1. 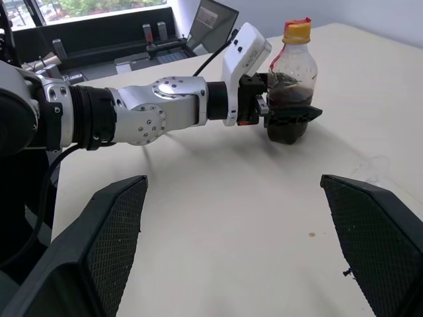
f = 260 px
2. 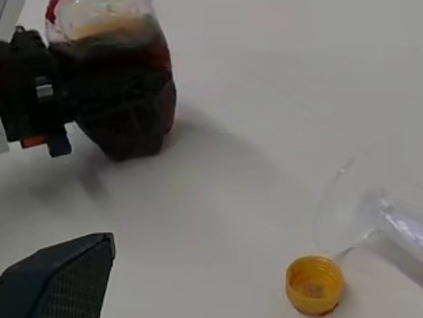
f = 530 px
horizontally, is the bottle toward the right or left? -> left
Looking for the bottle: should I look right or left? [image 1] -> right
